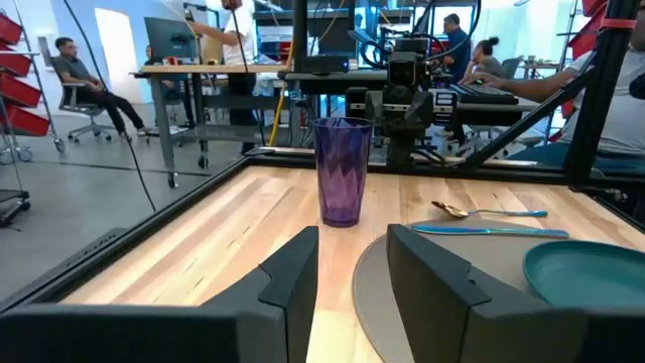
Taking depth into account, pixel column 457, row 193 and pixel column 31, row 238 are 270 centimetres apart.
Along the camera's viewing axis, pixel column 26, row 229 is 225 centimetres out.
Pixel column 612, row 82 is at a depth of 63 centimetres.
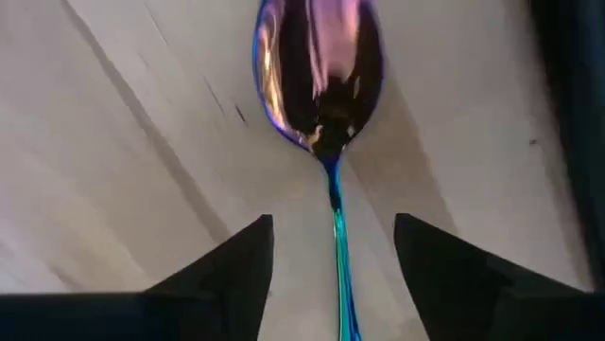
Taking depth into account, pixel column 369, row 264 and pixel column 158, row 21 are 13 centimetres apart.
Along the camera's viewing axis, pixel column 337, row 98 is 11 centimetres out.
Pixel column 369, row 264 is at a depth of 15 centimetres.
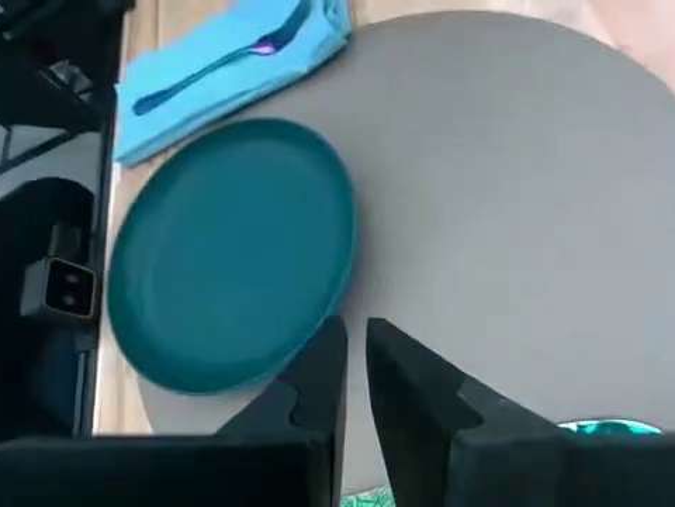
Taking depth into account, pixel column 217, row 292 and pixel column 584, row 249 are 23 centimetres apart.
Along the camera's viewing axis, pixel column 145, row 417 is 31 centimetres out.
Pixel column 217, row 292 is at a depth of 32 centimetres.
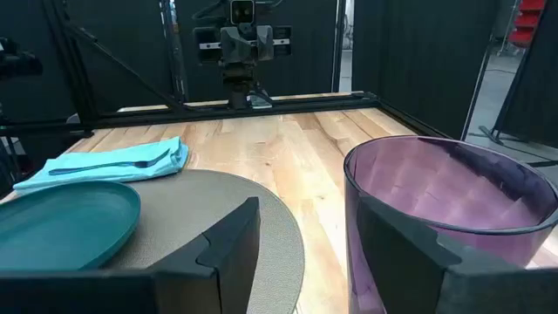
Taking depth into account, pixel column 502, row 144 and pixel column 117, row 81 are 304 centimetres apart.
Along the camera's viewing axis, pixel column 540, row 30 is 230 centimetres out.
Pixel column 502, row 144 is at a depth of 255 centimetres.
